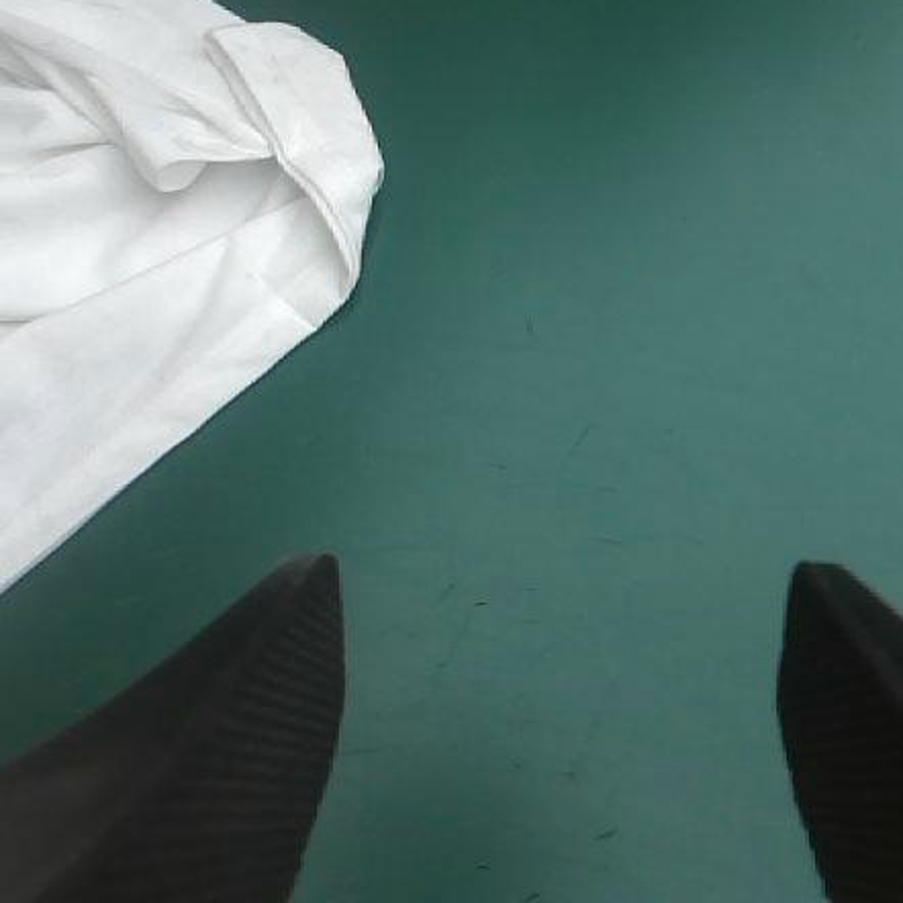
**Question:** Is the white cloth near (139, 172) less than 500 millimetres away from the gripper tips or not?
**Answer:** Yep.

